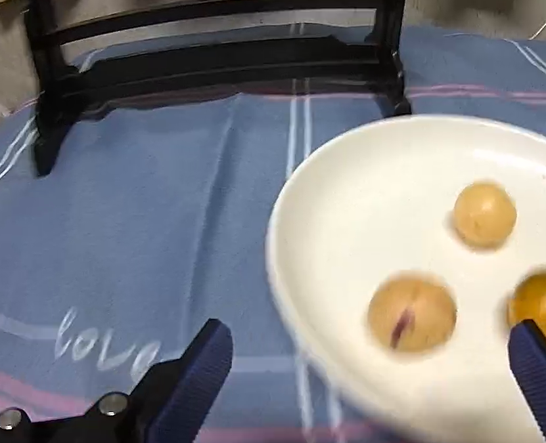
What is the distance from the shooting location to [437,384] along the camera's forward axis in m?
0.17

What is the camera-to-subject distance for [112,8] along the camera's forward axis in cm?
93.1

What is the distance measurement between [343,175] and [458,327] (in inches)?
4.83

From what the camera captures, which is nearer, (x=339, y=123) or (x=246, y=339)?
(x=246, y=339)

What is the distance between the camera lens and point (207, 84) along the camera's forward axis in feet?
1.23

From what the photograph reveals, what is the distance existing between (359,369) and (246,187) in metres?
0.16

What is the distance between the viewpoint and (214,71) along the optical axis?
0.37 metres

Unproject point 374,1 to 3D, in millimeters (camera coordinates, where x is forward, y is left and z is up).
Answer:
(322, -83, 202)

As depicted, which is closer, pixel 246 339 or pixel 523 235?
pixel 246 339

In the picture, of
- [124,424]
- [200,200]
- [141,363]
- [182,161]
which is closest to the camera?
[124,424]

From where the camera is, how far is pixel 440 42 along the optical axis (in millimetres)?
463

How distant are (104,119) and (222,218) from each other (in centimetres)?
21.4

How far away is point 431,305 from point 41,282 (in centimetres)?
23.7

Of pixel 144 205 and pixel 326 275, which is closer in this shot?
pixel 326 275

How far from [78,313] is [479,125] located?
311 mm

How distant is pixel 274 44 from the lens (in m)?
0.36

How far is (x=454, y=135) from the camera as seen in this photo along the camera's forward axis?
0.28 metres

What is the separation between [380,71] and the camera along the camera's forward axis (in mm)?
355

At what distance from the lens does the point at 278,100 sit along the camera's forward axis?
38.8cm

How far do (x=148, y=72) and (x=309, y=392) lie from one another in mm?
327

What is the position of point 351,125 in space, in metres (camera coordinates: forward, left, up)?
(0.348, -0.068, 0.086)

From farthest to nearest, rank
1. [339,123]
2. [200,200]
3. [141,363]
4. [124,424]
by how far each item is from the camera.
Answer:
[339,123] → [200,200] → [141,363] → [124,424]

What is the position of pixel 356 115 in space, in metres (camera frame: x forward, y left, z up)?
(0.360, -0.075, 0.099)
